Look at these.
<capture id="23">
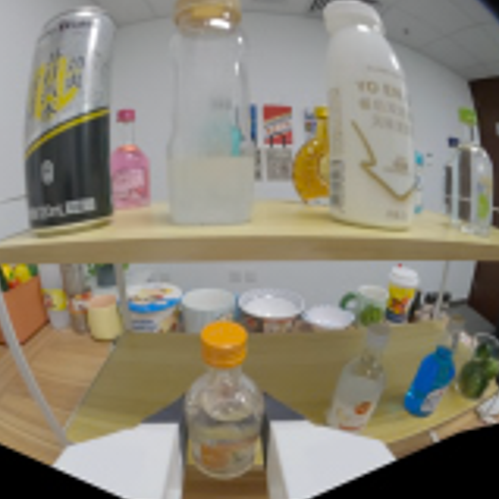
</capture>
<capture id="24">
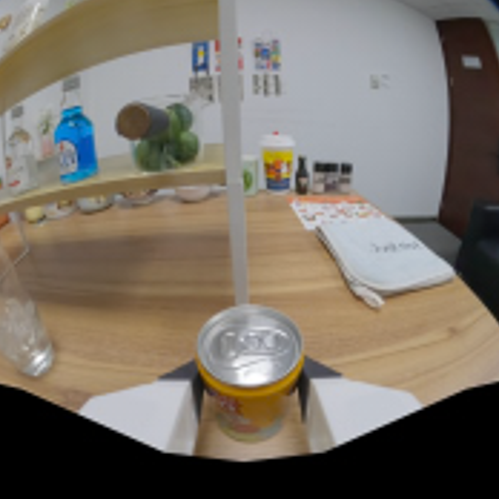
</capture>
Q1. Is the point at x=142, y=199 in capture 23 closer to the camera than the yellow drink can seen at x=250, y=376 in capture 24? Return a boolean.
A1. false

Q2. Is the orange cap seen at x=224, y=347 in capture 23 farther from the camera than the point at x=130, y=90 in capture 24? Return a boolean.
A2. false

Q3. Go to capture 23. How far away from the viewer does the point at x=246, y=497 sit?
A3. 23.0 centimeters

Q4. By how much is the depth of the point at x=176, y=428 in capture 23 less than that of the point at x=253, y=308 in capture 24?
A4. 5.4 centimeters

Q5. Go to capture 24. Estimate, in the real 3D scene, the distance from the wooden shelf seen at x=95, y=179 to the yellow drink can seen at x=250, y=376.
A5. 18.3 centimeters

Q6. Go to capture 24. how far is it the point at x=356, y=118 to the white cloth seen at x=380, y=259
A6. 198.6 centimeters

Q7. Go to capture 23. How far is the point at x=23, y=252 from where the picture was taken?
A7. 10.5 centimeters

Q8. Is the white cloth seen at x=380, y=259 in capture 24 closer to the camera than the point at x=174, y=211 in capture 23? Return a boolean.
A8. false

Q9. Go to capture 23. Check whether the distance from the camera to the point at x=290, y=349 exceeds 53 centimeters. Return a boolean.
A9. false

